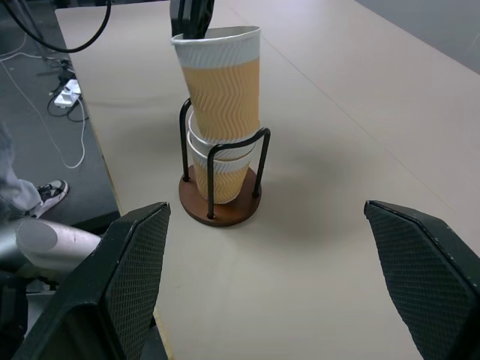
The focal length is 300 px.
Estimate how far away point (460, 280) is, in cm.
6.1
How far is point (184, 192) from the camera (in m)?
0.351
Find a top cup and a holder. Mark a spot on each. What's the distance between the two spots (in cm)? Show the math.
Top cup: at (220, 63), depth ~ 21.8 cm
Holder: at (229, 214), depth ~ 33.9 cm
Offset across the image ~ 12.5 cm
Depth offset = 33.9 - 21.8 = 12.1 cm
Straight-line distance = sqrt(offset across the image**2 + depth offset**2) = sqrt(12.5**2 + 12.1**2) = 17.4 cm
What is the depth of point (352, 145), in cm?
45.0
